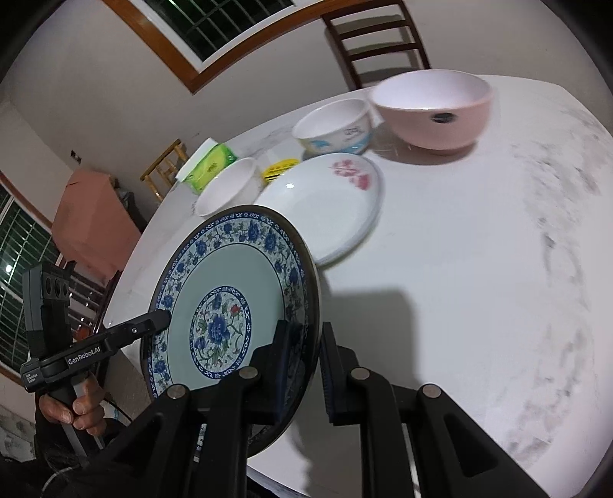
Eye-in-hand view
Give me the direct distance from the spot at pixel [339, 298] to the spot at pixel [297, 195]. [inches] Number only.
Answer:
6.4
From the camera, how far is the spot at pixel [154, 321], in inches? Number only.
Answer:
7.4
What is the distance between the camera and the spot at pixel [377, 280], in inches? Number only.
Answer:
7.6
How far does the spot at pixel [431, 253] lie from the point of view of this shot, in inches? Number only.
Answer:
7.1
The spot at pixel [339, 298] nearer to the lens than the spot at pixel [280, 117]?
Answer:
yes
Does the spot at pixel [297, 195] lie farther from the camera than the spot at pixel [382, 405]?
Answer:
yes
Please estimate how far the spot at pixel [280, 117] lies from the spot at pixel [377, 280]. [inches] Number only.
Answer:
22.9
